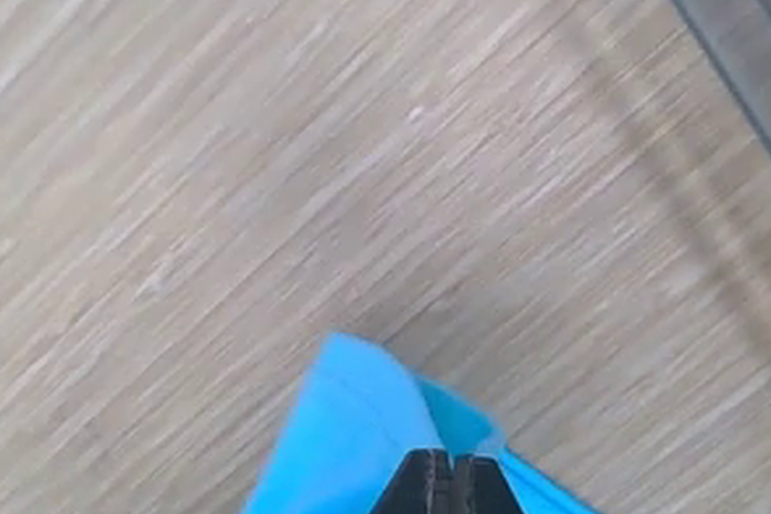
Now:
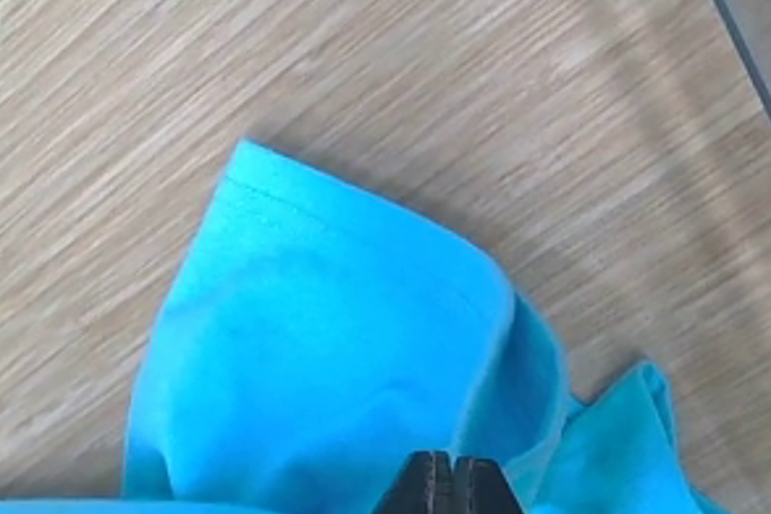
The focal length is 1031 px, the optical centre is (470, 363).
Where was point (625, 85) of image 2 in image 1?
[730, 303]
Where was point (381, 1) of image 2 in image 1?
[505, 246]
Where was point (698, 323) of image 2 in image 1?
out of view
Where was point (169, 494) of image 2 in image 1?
out of view
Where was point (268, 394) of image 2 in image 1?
out of view
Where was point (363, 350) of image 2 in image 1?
out of view
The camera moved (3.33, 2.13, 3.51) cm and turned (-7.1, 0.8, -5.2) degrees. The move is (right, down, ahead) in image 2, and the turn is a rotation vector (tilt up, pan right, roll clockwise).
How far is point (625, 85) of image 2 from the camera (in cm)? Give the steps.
Same point in image 1: (730, 303)
Lens distortion: small
Corrected for the turn = (730, 303) rotated by (7.1, -0.8, 5.2) degrees = (728, 197)
Parallax in y = 197 - 85 = 112 px
Pixels from centre = 197 - 363 = -166 px
Depth = (focal length · move down - pixels from centre · move ahead) / parallax = (1031 · 2.13 - (-166) · 3.51) / 112 = (2196.03 - (-582.66)) / 112 = 2778.69 / 112 = 24.8 cm
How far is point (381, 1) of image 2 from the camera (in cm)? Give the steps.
Same point in image 1: (505, 246)
Lens distortion: small
Corrected for the turn = (505, 246) rotated by (7.1, -0.8, 5.2) degrees = (508, 117)
Parallax in x = 508 - 381 = 127 px
Pixels from centre = 508 - 470 = 38 px
Depth = (focal length · move right - pixels from centre · move ahead) / parallax = (1031 · 3.33 - 38 · 3.51) / 127 = (3433.23 - 133.38) / 127 = 3299.85 / 127 = 26.0 cm
